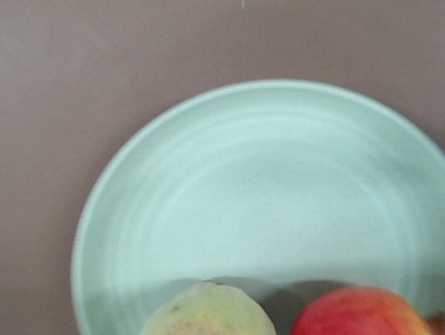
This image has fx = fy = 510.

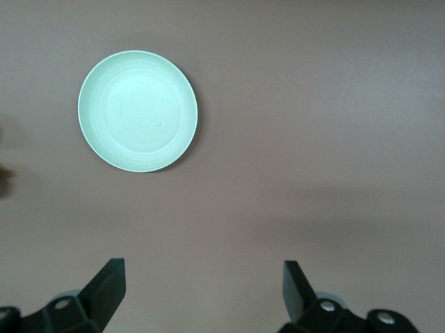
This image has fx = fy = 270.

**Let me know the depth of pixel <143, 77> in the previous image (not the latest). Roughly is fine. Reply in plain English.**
Pixel <143, 77> in the previous image (not the latest) sits 11 in from the camera.

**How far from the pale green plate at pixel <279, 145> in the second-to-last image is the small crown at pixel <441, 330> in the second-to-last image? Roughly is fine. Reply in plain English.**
The straight-line distance between the small crown at pixel <441, 330> in the second-to-last image and the pale green plate at pixel <279, 145> in the second-to-last image is 5 in.

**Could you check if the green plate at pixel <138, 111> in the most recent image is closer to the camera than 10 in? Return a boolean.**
False

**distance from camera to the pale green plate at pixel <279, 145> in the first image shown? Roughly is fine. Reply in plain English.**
Seen from the camera, the pale green plate at pixel <279, 145> in the first image shown lies at a depth of 11 in.

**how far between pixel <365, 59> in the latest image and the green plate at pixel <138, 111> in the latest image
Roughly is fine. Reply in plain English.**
The estimated distance from the green plate at pixel <138, 111> in the latest image to pixel <365, 59> in the latest image is 18 in.

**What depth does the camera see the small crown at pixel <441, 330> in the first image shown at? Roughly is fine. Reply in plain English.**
The range from the camera to the small crown at pixel <441, 330> in the first image shown is 10 in.

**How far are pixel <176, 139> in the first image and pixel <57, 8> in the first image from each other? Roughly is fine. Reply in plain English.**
The real-world distance between pixel <176, 139> in the first image and pixel <57, 8> in the first image is approximately 4 in.

